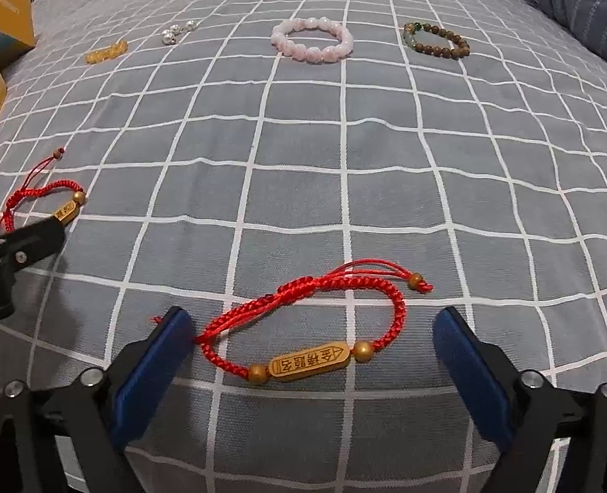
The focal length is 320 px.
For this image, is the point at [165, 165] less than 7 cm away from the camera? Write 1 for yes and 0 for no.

0

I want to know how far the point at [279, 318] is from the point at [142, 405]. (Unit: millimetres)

About 63 mm.

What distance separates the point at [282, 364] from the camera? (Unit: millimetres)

110 mm or so.

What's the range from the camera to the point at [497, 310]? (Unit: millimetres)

120 mm from the camera.

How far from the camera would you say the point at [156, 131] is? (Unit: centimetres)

17.8 cm.

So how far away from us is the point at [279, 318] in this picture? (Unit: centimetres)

Looks like 12.2 cm.

